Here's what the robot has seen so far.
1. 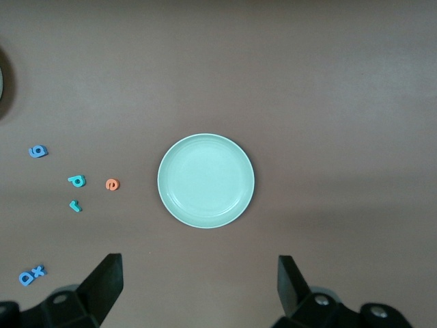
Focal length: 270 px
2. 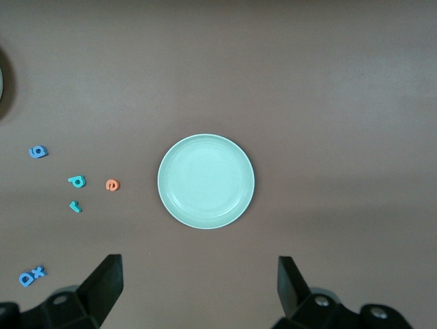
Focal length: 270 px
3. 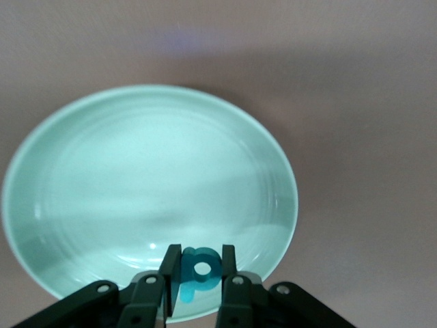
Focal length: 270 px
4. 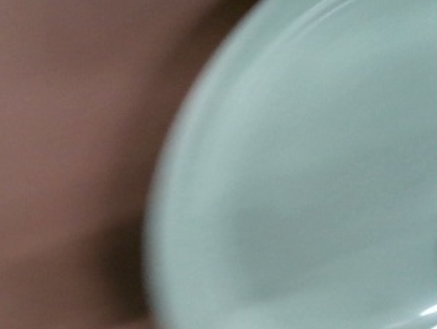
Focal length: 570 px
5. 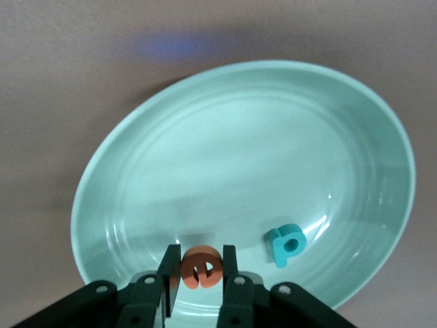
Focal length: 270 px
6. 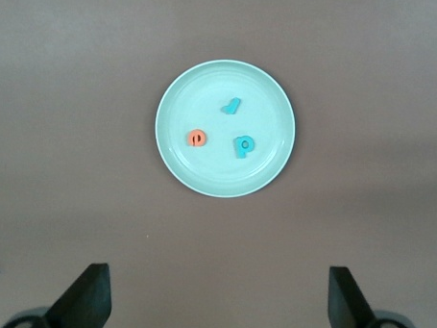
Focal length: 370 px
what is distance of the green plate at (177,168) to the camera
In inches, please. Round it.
22

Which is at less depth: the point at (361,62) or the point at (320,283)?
point at (361,62)

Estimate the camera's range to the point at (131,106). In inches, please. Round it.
22

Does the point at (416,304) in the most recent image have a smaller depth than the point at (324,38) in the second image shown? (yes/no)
No

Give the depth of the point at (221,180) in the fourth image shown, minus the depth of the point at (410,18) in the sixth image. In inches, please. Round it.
-12

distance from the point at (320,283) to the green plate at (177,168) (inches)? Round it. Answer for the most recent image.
12

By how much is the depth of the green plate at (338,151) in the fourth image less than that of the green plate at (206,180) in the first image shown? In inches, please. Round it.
15

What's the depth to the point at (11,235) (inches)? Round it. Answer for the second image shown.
24

